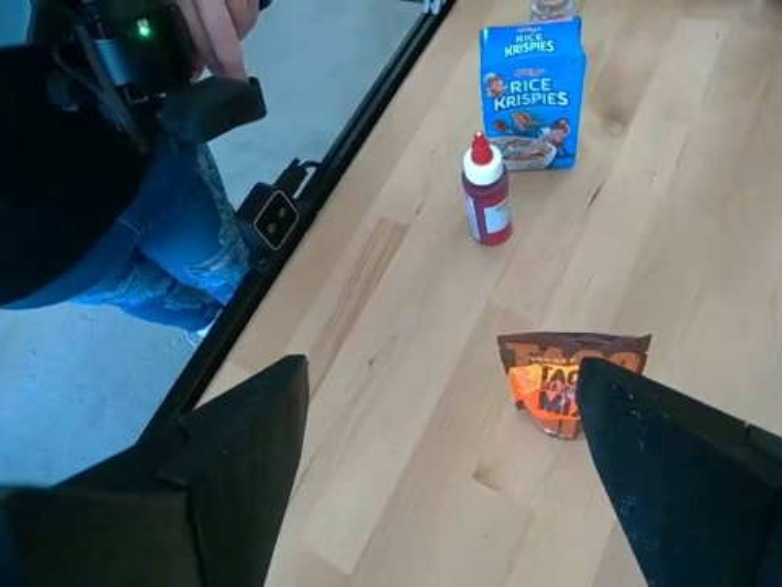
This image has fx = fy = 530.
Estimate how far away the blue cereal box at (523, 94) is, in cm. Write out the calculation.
Actual span ≈ 7.4 cm
Edges: (483, 97), (582, 92)
Span in the image = √((582 - 483)² + (97 - 92)²) = 99 px
Depth = focal length × actual span / span in the image = 530 × 7.4 / 99 = 39.6 cm
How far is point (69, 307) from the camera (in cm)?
166.0
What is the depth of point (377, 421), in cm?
41.0
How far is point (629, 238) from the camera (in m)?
0.427
